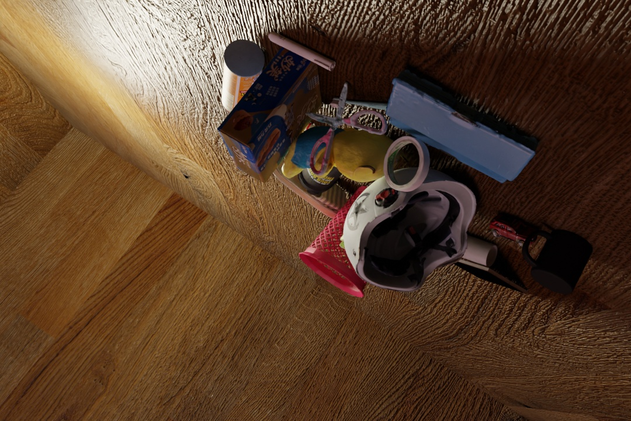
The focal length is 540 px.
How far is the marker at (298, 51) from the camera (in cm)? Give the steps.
Edge pixels: (268, 34), (334, 67)
Real span across the view ~ 12.7 cm
Apparent span = sqrt((334 - 268)**2 + (67 - 34)**2) = 74 px
Depth = focal length * real span / apparent span = 540 * 12.7 / 74 = 92.7 cm
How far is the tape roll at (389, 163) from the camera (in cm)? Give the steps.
Edge pixels: (406, 135), (406, 192)
Real span across the view ~ 9.5 cm
Apparent span = 192 - 135 = 57 px
Depth = focal length * real span / apparent span = 540 * 9.5 / 57 = 90.0 cm
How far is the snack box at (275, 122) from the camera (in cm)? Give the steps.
Edge pixels: (311, 62), (235, 164)
Real span across the view ~ 23.1 cm
Apparent span = sqrt((311 - 235)**2 + (164 - 62)**2) = 127 px
Depth = focal length * real span / apparent span = 540 * 23.1 / 127 = 98.2 cm
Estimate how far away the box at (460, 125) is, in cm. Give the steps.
Edge pixels: (391, 90), (528, 163)
Real span across the view ~ 24.5 cm
Apparent span = sqrt((528 - 391)**2 + (163 - 90)**2) = 155 px
Depth = focal length * real span / apparent span = 540 * 24.5 / 155 = 85.4 cm
